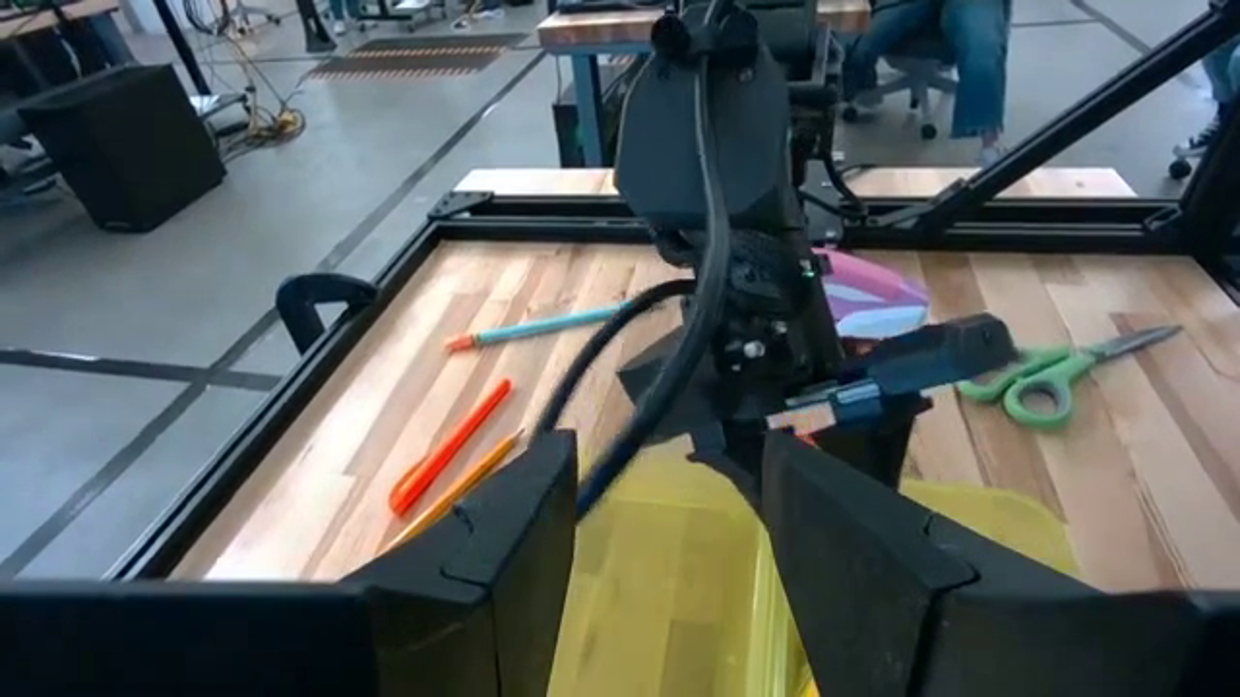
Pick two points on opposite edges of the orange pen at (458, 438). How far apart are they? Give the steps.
Physical span: about 12.9 cm
Edges: (390, 508), (510, 387)
Span in pixels = sqrt((510 - 390)^2 + (508 - 387)^2) = 170 px
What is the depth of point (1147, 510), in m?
0.360
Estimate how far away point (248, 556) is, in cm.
40.2
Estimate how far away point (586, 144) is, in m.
1.747
